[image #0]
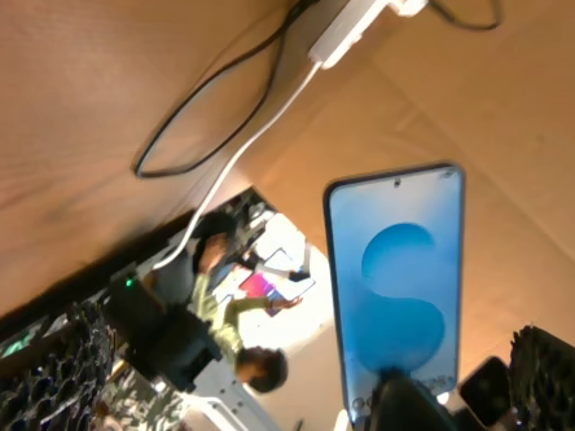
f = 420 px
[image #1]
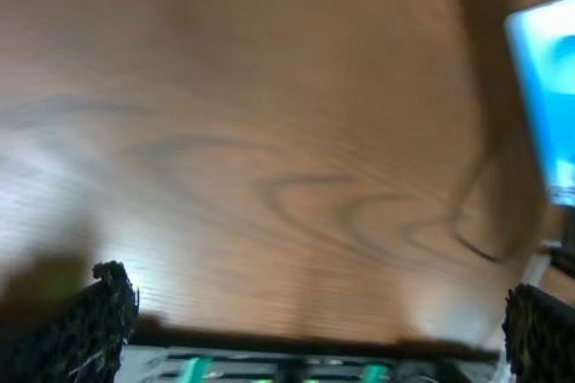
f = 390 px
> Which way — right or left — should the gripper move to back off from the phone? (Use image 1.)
left
